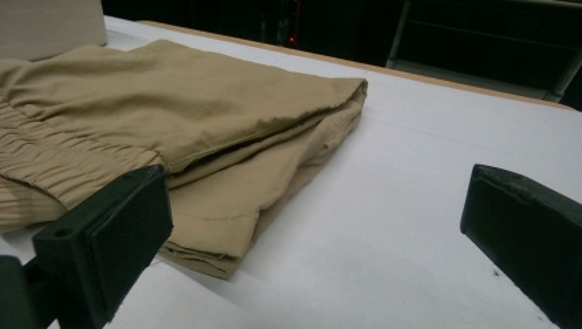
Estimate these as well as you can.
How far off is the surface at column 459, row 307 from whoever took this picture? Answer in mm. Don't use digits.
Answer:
one hundred thirty-eight millimetres
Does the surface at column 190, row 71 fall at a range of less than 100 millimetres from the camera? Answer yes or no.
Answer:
no
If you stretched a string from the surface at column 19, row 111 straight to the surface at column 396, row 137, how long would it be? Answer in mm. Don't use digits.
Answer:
three hundred one millimetres
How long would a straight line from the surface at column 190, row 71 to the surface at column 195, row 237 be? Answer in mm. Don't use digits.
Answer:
two hundred twenty-one millimetres
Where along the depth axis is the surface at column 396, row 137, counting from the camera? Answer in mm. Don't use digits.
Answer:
two hundred sixty-six millimetres
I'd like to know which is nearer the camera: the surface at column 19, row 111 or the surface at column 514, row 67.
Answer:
the surface at column 19, row 111
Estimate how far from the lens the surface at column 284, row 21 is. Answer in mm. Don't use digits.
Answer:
one thousand eight hundred forty-three millimetres
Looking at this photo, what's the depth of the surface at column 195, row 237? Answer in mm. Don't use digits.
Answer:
one hundred forty-five millimetres
